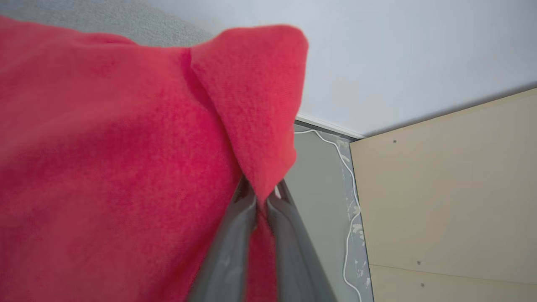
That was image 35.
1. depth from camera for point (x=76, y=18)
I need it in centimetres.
17.3 centimeters
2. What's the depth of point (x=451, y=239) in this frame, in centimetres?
63.8 centimeters
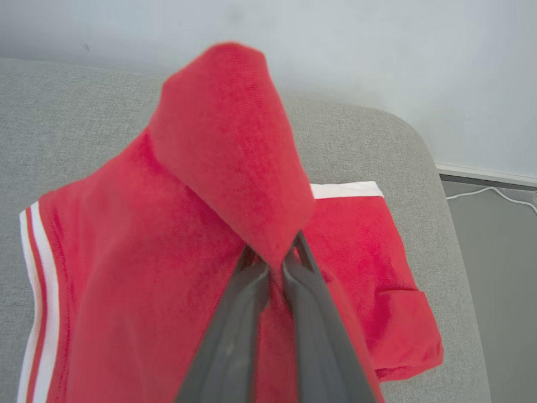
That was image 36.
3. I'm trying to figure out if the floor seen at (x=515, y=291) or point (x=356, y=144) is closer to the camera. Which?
Point (x=356, y=144)
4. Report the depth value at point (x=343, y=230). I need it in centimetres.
23.2 centimeters
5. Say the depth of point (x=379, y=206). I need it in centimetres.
24.4 centimeters
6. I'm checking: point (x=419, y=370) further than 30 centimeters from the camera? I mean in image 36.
No
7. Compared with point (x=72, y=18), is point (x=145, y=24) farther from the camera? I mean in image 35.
Yes
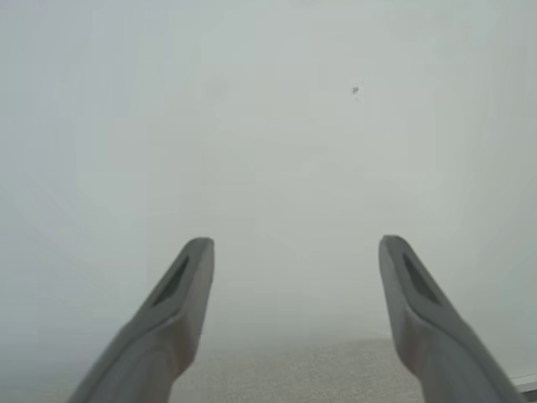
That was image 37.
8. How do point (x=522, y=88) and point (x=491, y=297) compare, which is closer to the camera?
Point (x=522, y=88)
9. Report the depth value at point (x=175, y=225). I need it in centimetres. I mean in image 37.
40.8 centimeters
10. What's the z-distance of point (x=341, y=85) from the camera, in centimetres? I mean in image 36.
44.6 centimeters
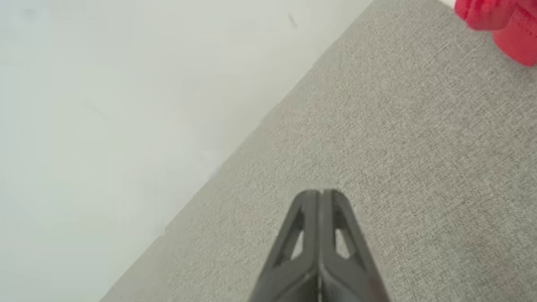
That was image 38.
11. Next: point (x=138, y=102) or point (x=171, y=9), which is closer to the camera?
Point (x=171, y=9)
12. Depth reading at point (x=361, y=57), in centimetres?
30.8 centimeters
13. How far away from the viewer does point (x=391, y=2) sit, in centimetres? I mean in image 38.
32.4 centimeters
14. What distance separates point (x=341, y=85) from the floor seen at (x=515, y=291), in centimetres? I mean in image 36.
82.0 centimeters
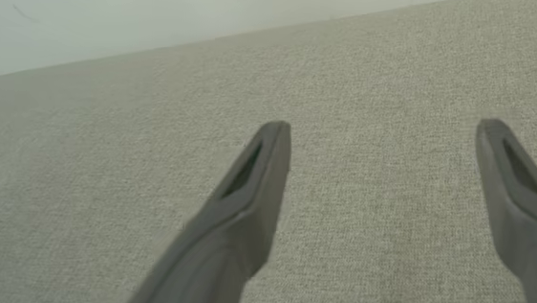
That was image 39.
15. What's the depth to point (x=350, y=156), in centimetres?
24.9 centimeters
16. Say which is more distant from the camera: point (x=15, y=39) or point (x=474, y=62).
Point (x=15, y=39)
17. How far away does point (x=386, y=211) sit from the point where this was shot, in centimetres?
21.4 centimeters
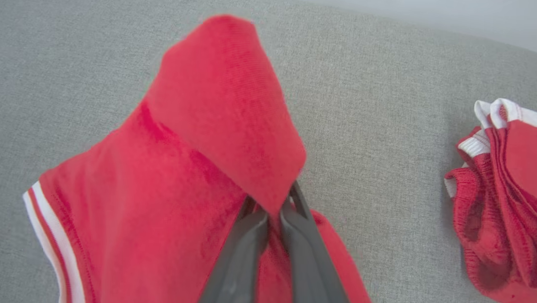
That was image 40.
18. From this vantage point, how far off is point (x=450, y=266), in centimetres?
17.7 centimeters
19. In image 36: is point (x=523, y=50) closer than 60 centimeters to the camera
Yes
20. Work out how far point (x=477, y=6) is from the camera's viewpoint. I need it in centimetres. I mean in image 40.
34.8 centimeters
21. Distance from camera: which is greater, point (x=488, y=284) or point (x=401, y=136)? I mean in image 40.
Point (x=401, y=136)
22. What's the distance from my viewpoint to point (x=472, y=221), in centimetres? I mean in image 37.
44.8 centimeters
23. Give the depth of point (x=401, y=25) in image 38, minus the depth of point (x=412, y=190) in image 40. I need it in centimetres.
8.5 centimeters
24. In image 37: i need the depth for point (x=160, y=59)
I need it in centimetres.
33.6 centimeters
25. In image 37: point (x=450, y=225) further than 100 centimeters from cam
No
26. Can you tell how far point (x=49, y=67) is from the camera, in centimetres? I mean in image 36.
27.8 centimeters
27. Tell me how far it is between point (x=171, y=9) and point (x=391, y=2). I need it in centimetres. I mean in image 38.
29.3 centimeters
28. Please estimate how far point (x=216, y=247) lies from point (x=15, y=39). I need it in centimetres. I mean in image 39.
82.2 centimeters
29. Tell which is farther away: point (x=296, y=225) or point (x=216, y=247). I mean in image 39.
Point (x=296, y=225)
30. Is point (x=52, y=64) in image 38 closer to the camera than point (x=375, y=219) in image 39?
No
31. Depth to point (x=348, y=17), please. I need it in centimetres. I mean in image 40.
27.6 centimeters
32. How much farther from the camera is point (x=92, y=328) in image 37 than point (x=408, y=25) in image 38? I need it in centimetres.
17.3 centimeters
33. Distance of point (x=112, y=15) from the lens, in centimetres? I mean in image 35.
19.9 centimeters
